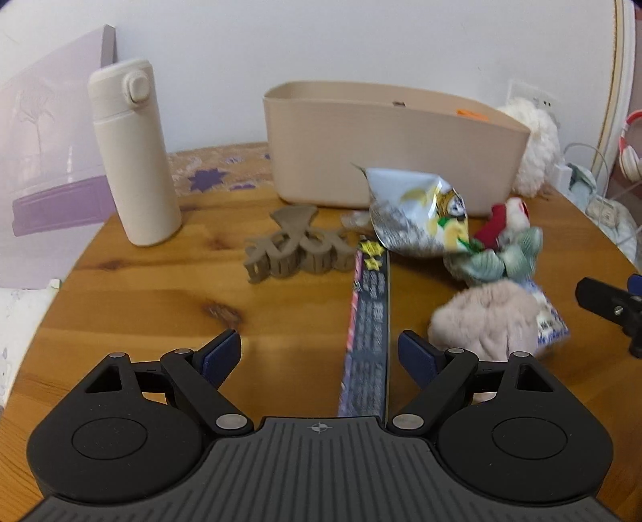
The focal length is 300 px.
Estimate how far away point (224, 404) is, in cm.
6.8
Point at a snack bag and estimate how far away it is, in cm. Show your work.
Location: (417, 214)
Edges: (410, 171), (425, 257)
Size in pixels = √((425 − 410)² + (257 − 171)²) = 87 px
Physical size ≈ 5.9 cm
Distance = focal length × physical size / size in pixels = 300 × 5.9 / 87 = 20.3 cm
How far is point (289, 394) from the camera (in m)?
0.157
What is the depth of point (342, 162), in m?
0.264
